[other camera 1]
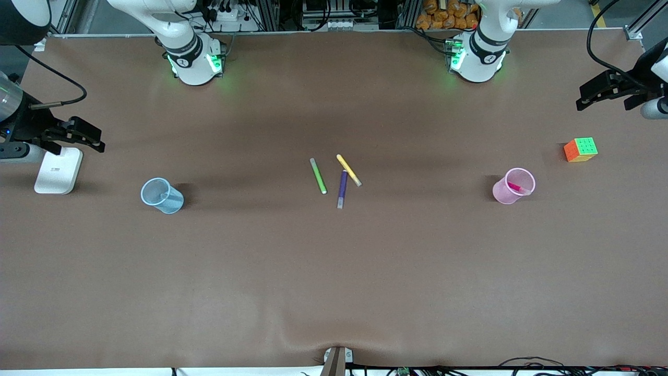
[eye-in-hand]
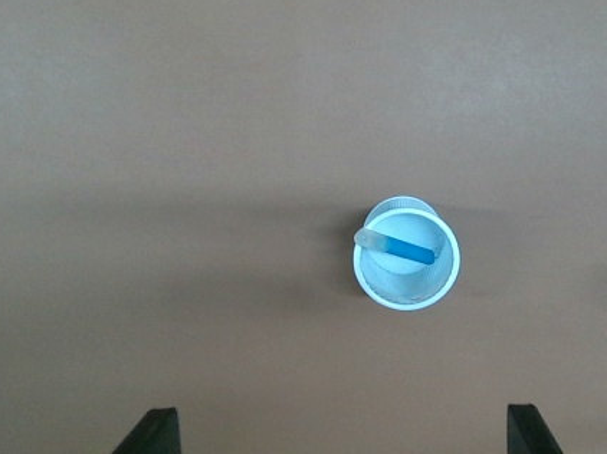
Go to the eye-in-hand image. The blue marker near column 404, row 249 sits 37.4 cm from the gripper's fingertips.
